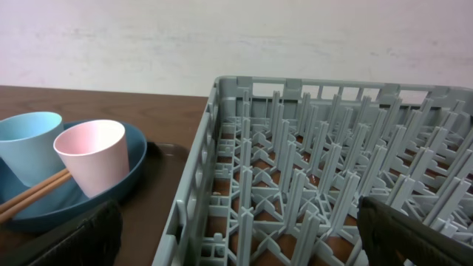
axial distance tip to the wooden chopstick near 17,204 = 11.3 cm.
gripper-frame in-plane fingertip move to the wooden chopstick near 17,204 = Left 21.8 cm, down 9.3 cm.
